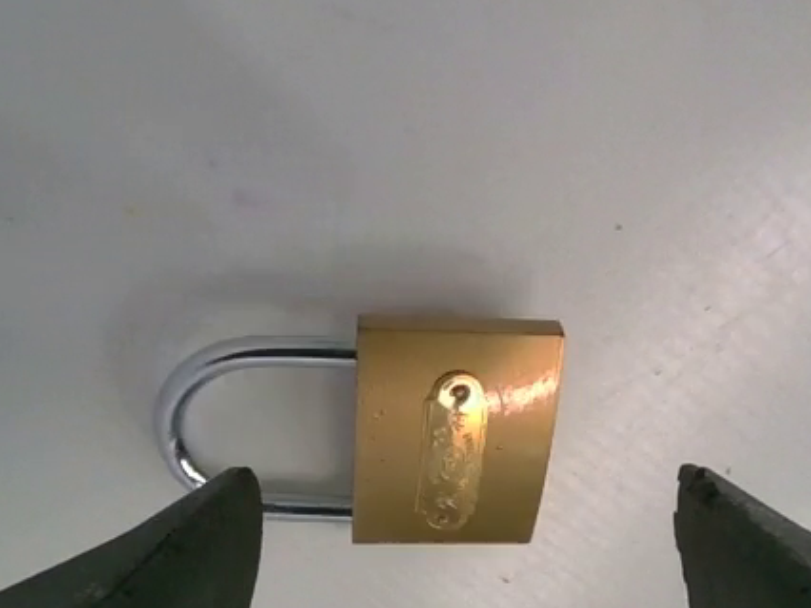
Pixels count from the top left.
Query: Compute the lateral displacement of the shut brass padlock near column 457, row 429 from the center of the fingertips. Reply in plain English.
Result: The lateral offset of the shut brass padlock near column 457, row 429 from the gripper fingertips is 0.1 inches left.
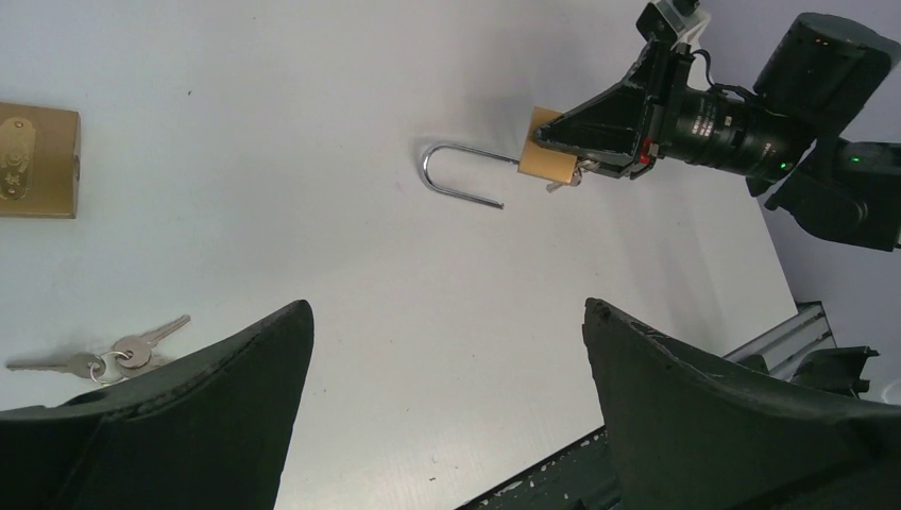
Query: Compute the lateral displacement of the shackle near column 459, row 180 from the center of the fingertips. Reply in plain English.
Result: The lateral offset of the shackle near column 459, row 180 from the gripper fingertips is 0.3 inches right.
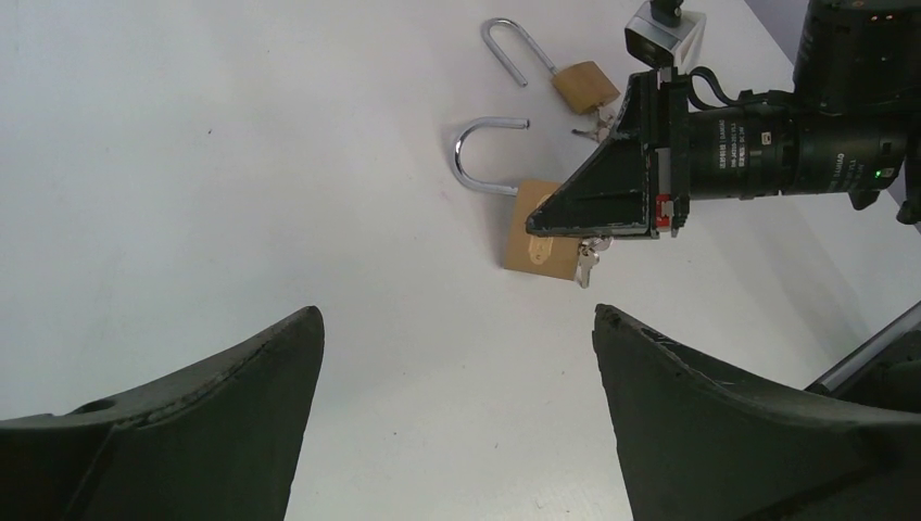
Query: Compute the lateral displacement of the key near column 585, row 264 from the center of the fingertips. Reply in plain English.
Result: The lateral offset of the key near column 585, row 264 from the gripper fingertips is 3.6 inches right.
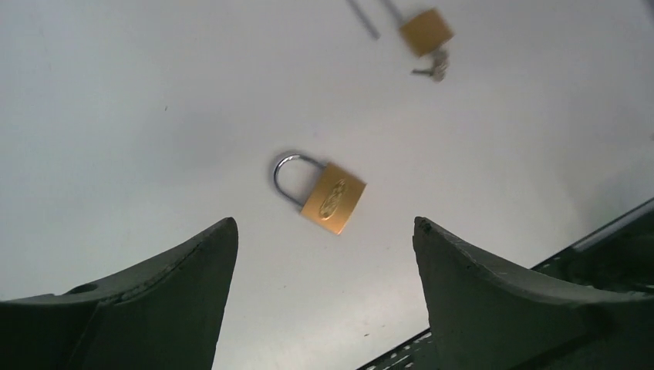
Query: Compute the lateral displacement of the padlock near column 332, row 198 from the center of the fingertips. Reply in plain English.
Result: The lateral offset of the padlock near column 332, row 198 from the gripper fingertips is 0.2 inches right.
